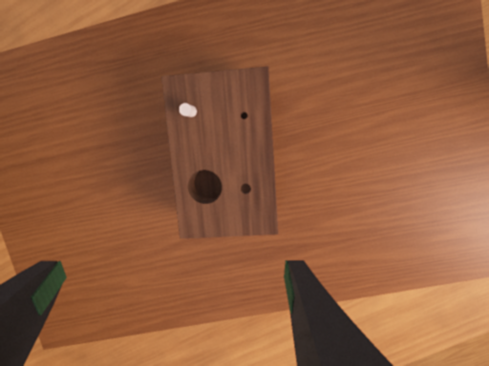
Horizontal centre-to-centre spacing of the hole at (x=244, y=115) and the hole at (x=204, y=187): 74 millimetres
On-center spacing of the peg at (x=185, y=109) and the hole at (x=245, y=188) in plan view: 85 millimetres
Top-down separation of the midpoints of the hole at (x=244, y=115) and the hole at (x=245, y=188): 66 millimetres
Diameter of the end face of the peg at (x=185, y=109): 10 millimetres
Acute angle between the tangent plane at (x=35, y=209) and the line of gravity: 90 degrees
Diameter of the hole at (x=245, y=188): 10 millimetres
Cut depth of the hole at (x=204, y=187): 25 millimetres
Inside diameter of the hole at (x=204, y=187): 32 millimetres
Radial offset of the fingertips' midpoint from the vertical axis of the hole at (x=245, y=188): 21 millimetres
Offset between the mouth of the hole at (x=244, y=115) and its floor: 7 millimetres
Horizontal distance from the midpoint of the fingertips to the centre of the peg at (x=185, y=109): 83 millimetres
